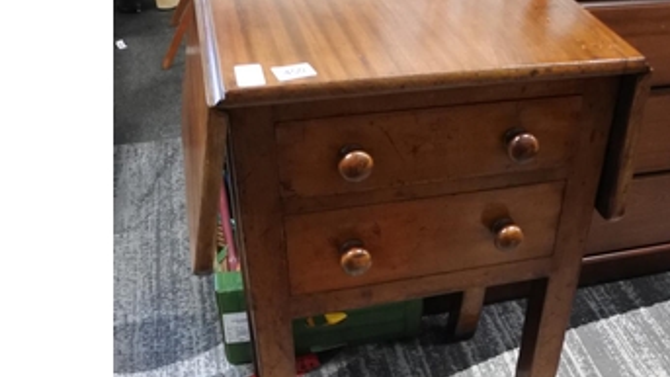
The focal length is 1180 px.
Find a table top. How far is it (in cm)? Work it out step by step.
Pixel: (393, 26)
Endpoints: (202, 26), (620, 38)
Span in the image = √((620 - 202)² + (38 - 26)²) = 418 px
Physical span ≈ 50.5 cm
Distance from the camera = focal length · physical span / span in the image = 1180 · 50.5 / 418 = 142.6 cm
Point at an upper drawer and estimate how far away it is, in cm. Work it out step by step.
Pixel: (422, 147)
Endpoints: (278, 159), (575, 127)
Span in the image = √((575 - 278)² + (159 - 127)²) = 299 px
Physical span ≈ 35.0 cm
Distance from the camera = focal length · physical span / span in the image = 1180 · 35.0 / 299 = 138.1 cm
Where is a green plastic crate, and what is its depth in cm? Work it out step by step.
Pixel: (313, 327)
Endpoints: (219, 317), (420, 327)
Span in the image = √((420 - 219)² + (327 - 317)²) = 201 px
Physical span ≈ 33.2 cm
Distance from the camera = focal length · physical span / span in the image = 1180 · 33.2 / 201 = 194.9 cm
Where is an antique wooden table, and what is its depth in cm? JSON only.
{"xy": [403, 153], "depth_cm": 138.3}
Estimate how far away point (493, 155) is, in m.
1.416
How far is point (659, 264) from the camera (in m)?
2.221
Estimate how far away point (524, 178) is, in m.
1.453
